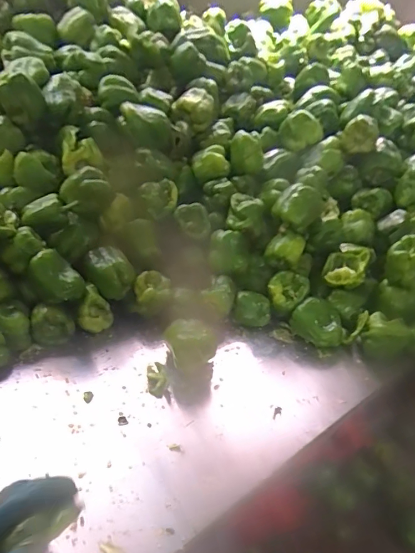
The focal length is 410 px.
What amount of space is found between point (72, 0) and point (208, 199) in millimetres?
551

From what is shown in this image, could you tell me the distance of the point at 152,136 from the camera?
0.964 meters

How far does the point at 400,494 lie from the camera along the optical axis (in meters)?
0.873

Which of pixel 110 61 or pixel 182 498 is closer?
pixel 182 498

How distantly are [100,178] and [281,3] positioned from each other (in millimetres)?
988

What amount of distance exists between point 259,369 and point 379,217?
49.3cm

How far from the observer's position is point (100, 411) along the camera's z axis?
26.27 inches

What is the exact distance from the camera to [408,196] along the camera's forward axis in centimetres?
102.0

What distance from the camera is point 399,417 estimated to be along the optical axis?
1009 millimetres

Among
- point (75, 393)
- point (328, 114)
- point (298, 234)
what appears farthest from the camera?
point (328, 114)

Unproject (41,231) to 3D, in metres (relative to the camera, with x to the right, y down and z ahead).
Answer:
(-0.313, -0.067, 0.814)

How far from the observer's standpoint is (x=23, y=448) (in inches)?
23.38

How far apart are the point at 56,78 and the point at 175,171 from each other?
0.280 meters

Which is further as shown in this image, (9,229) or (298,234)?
(298,234)

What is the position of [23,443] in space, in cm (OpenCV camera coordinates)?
(-29.0, 26.9, 60.1)

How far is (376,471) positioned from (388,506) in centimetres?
9.0

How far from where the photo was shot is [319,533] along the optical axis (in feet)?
2.899

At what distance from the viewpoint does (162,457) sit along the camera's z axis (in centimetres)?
60.2

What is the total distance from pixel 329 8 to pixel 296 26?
0.132 metres

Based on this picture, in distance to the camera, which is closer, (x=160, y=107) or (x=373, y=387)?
(x=373, y=387)

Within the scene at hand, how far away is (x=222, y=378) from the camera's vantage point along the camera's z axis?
758 millimetres

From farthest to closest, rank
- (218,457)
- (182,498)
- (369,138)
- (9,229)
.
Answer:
1. (369,138)
2. (9,229)
3. (218,457)
4. (182,498)

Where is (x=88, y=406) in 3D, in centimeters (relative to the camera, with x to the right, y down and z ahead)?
(-20.5, 23.3, 67.5)
